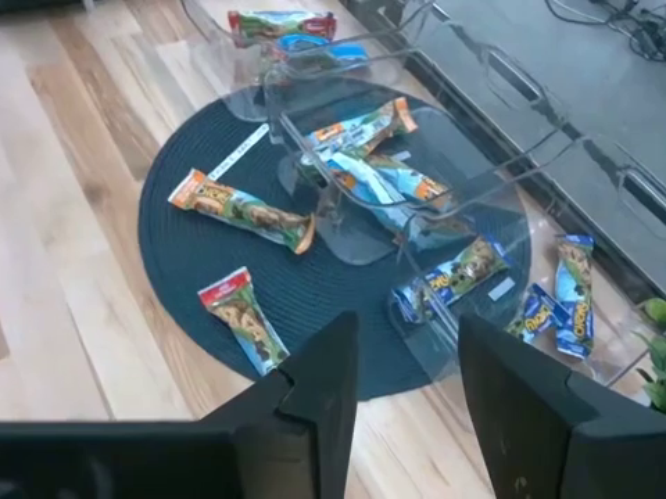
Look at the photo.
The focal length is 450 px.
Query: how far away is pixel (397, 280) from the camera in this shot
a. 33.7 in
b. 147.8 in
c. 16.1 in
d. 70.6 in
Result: c
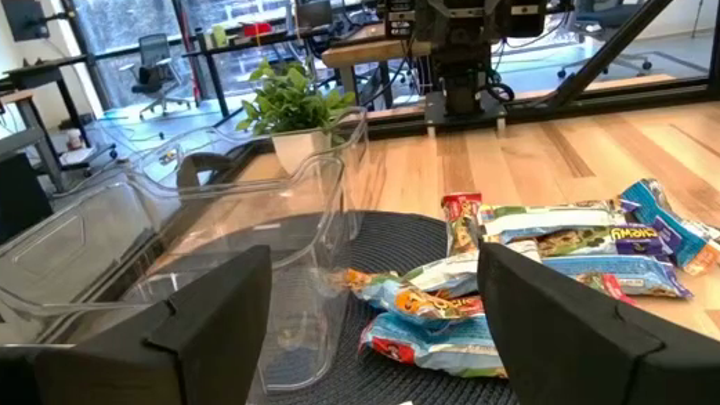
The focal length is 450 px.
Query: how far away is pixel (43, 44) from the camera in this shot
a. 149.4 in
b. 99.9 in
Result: a
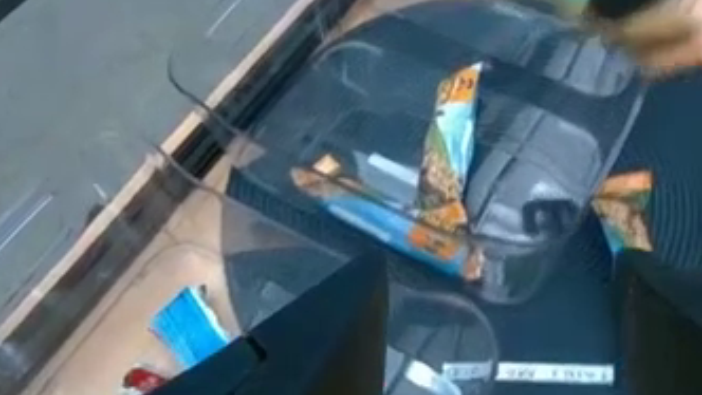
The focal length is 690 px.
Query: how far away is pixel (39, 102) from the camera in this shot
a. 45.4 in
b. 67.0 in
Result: b
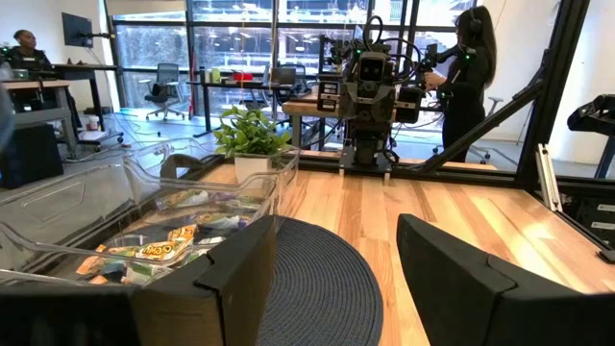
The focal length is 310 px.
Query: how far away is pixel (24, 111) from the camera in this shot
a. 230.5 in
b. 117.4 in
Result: b
